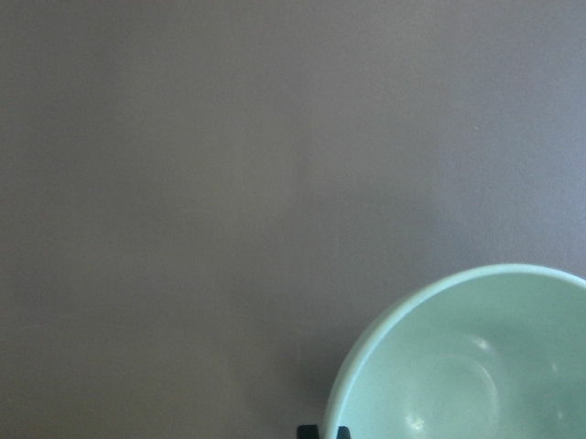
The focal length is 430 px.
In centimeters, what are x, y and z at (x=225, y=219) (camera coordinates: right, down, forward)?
(-3.3, -0.1, 21.0)

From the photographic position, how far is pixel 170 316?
0.671ft

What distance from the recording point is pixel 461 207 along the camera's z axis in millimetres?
224

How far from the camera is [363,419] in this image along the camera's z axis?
18.5 centimetres

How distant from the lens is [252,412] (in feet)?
0.678

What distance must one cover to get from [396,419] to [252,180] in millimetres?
130

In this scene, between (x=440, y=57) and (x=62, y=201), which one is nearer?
(x=62, y=201)

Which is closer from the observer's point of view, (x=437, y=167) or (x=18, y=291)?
(x=18, y=291)

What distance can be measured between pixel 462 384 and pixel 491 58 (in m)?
0.170

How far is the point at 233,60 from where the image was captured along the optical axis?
21.4 centimetres

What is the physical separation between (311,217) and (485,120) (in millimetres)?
108

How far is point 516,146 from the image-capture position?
0.229m

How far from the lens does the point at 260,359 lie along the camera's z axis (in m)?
0.208

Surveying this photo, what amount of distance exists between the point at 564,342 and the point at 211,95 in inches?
7.66

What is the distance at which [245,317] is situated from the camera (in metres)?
0.208

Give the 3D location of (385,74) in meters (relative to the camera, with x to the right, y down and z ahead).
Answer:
(0.048, -0.077, 0.222)

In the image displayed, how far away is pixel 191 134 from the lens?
0.210 m

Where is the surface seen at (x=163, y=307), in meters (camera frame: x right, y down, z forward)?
(-0.062, 0.041, 0.204)

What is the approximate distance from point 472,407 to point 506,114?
0.495 feet

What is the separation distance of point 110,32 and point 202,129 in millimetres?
65

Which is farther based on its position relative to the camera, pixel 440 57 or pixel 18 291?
pixel 440 57
